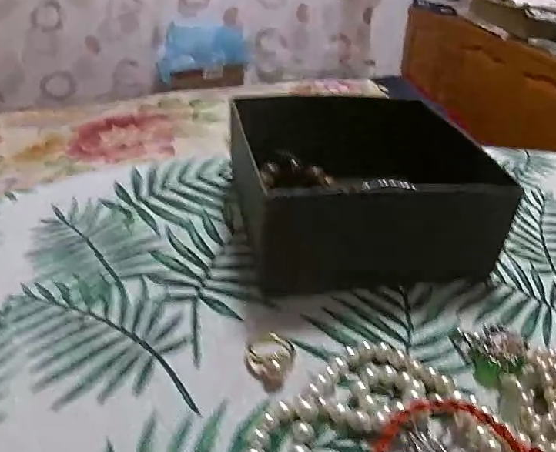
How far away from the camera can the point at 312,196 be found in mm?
191

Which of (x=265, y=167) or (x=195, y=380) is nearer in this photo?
(x=195, y=380)

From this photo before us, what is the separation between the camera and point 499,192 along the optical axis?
20.6 centimetres

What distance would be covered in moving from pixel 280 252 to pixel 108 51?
197.9 centimetres

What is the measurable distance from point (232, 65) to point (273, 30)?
0.288m

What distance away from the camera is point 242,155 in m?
0.246

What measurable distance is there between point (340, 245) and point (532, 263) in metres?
0.133

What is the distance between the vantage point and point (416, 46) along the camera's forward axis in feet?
7.068

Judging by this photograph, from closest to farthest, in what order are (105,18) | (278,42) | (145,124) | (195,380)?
1. (195,380)
2. (145,124)
3. (105,18)
4. (278,42)

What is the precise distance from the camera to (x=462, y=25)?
70.93 inches

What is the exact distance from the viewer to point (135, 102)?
1320 mm

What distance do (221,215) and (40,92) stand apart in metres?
1.955

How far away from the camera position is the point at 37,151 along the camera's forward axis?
1.065 meters

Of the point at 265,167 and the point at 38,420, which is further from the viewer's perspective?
the point at 265,167

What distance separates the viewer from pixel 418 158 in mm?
312

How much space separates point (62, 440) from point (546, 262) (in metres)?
0.274

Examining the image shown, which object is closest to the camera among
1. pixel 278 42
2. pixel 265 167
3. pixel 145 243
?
pixel 145 243

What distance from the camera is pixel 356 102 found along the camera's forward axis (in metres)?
0.302

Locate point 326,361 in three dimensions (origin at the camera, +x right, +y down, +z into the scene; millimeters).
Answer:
(20, 56, 189)

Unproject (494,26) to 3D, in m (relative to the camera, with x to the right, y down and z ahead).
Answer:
(0.819, -0.851, 1.644)

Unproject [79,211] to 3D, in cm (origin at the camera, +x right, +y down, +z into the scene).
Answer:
(-12.5, -1.5, 28.4)

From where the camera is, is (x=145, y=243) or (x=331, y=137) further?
(x=331, y=137)
